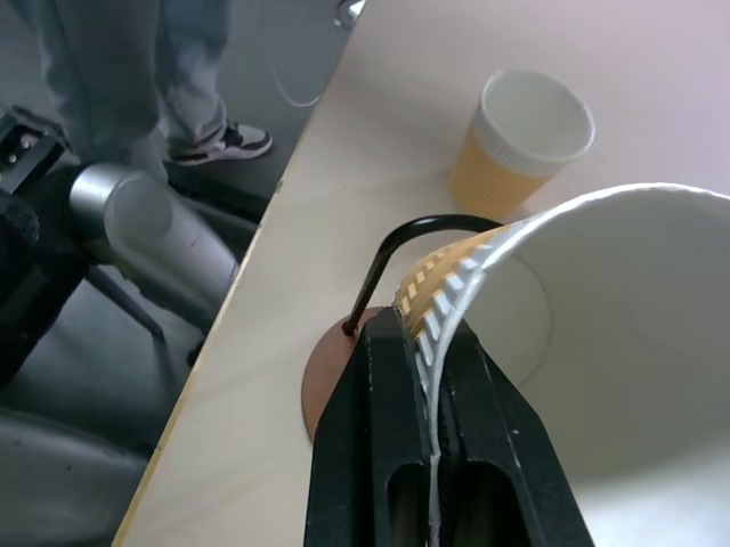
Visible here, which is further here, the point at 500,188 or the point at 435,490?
the point at 500,188

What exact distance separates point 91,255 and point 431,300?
385 mm

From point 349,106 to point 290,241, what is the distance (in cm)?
13.5

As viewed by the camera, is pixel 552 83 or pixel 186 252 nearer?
pixel 552 83

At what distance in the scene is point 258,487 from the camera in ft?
0.773

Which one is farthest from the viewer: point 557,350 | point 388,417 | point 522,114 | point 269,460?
point 522,114

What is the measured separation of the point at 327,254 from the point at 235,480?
14.4 centimetres

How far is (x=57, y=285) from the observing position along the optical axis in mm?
348

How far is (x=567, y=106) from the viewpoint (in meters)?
0.289

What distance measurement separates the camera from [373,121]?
361 millimetres

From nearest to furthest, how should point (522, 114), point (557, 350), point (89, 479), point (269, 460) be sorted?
point (557, 350)
point (269, 460)
point (522, 114)
point (89, 479)

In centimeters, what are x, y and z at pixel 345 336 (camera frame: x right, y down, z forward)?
(-0.9, 3.7, 27.2)

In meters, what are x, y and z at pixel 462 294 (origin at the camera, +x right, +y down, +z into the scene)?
(0.015, 0.003, 0.069)

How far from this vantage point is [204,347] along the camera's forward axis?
0.857 feet

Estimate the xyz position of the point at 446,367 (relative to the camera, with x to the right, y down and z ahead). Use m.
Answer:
(0.013, 0.014, 0.067)

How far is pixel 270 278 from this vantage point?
286mm

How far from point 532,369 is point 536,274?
3.5cm

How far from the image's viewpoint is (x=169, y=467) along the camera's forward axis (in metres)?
0.232

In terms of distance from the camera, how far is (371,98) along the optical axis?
371mm

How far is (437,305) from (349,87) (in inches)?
13.45

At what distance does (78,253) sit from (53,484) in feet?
0.626

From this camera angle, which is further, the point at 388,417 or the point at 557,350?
the point at 557,350

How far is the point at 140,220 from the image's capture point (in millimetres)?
382
